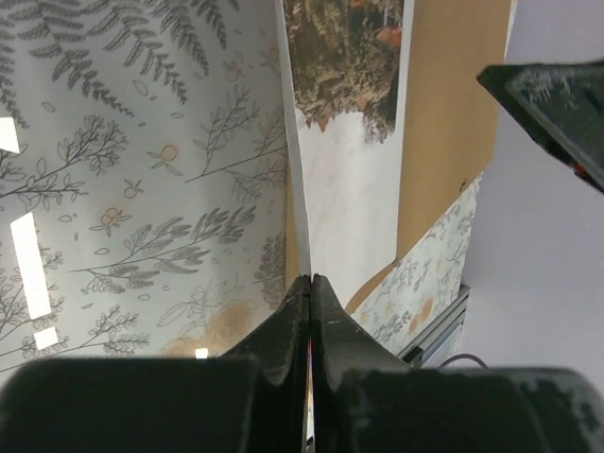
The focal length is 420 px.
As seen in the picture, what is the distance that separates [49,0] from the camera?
0.156 m

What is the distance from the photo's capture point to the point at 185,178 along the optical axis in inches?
8.74

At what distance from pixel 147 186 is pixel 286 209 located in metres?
0.108

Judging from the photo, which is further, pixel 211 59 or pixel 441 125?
pixel 441 125

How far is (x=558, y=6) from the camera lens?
1.825 feet

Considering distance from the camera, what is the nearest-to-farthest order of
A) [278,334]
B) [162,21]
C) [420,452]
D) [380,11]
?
[420,452] → [278,334] → [162,21] → [380,11]

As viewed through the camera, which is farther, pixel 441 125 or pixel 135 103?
pixel 441 125

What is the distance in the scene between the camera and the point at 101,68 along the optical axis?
176 millimetres

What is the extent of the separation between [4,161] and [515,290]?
73.1cm

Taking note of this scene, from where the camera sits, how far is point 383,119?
34.7 cm

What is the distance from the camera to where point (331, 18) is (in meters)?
0.267

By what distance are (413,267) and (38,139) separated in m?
0.426

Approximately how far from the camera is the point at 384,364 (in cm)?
3.3

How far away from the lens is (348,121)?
12.17 inches

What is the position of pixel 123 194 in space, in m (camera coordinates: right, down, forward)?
(-0.084, -0.015, 0.198)

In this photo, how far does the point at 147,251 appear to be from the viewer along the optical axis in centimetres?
21.6

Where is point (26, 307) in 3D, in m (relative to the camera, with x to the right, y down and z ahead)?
(-0.117, 0.034, 0.178)

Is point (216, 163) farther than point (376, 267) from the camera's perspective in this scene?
No

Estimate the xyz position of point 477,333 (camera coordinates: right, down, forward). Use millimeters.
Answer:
(328, 201, 764)

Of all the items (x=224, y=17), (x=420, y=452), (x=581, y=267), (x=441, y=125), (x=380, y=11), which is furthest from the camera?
(x=581, y=267)

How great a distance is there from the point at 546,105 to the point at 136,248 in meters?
0.221

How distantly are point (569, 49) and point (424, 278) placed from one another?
378 millimetres

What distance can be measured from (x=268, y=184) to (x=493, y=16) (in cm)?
39.2
